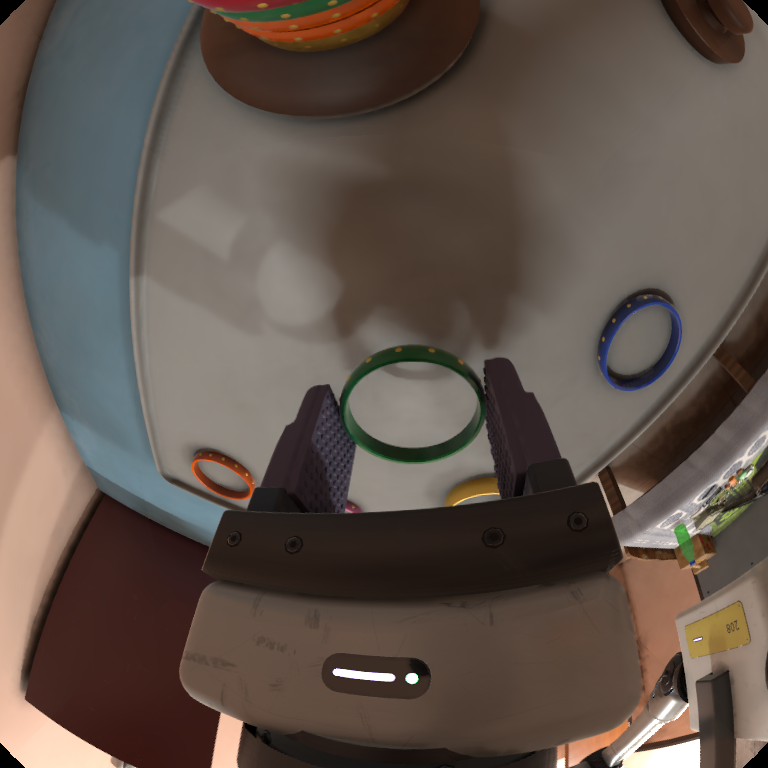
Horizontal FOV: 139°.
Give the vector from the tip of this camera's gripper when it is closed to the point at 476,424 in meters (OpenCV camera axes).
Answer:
(0.026, 0.007, -0.004)

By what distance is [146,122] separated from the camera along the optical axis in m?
0.087

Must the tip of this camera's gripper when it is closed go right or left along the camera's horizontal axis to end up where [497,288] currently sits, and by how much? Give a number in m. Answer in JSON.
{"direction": "right", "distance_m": 0.039}

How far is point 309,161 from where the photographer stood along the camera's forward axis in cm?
10.3

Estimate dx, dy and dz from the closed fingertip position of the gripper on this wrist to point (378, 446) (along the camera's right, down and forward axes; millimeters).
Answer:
(-15, 19, 13)

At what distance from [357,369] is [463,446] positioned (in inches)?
2.26

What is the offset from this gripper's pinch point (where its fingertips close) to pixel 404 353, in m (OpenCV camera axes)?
(-0.005, -0.020, -0.022)

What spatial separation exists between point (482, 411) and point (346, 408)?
2.13 inches

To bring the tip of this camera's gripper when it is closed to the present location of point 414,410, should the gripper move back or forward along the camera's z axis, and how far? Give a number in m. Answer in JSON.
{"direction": "forward", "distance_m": 0.050}

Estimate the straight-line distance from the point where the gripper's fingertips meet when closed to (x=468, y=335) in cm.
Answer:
4.8

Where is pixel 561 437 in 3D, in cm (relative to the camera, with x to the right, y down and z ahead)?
(11.9, 3.6, 18.7)

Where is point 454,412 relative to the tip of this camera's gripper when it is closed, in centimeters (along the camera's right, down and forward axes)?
(2.9, 0.7, 4.9)

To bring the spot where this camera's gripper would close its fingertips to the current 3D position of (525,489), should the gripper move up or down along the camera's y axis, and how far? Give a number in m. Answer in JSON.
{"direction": "down", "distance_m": 0.018}

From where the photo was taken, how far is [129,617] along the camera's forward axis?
265mm

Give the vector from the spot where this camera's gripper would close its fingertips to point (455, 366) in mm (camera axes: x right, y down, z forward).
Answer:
(13, -16, -22)

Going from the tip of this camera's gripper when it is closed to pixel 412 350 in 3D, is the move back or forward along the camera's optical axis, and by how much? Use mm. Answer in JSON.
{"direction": "back", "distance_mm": 21}

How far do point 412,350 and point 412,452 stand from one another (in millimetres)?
57

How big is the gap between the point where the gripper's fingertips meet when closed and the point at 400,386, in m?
0.041

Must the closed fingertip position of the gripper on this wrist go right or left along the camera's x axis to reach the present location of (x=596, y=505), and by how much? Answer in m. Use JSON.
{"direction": "right", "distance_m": 0.032}

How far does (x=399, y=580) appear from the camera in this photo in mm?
52
